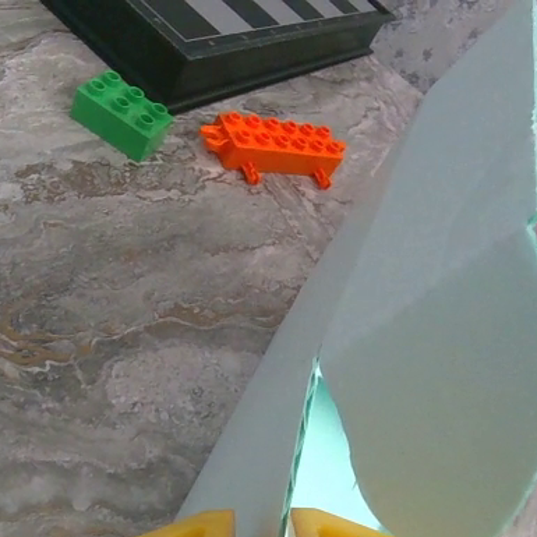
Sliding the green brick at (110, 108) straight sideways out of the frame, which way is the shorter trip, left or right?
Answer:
Left
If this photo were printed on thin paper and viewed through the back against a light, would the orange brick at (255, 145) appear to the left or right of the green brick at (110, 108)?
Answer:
Left
